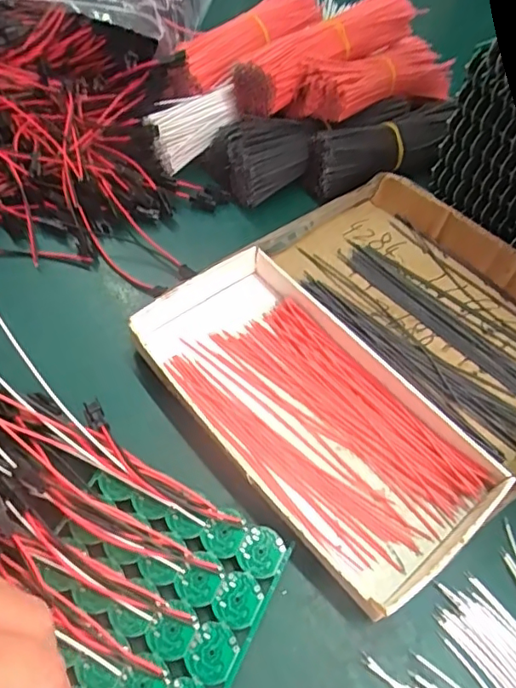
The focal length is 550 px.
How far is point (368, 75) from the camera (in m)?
0.376
